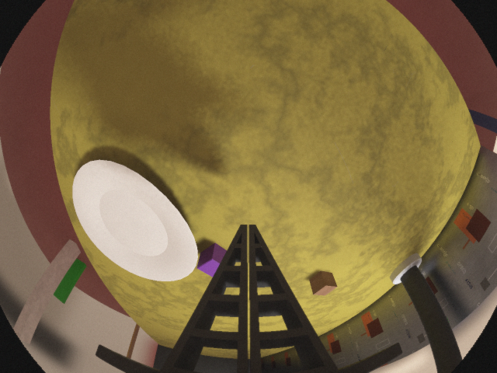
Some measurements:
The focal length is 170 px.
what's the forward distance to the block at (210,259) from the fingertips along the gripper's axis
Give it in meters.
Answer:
0.028 meters.
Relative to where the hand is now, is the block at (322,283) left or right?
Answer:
Right.
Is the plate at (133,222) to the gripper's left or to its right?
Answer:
Left.
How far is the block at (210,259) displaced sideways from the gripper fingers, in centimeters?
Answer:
Left: 3.8 centimeters.
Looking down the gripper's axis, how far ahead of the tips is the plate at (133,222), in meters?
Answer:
0.046 meters.
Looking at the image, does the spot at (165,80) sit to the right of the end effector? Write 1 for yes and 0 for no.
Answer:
0
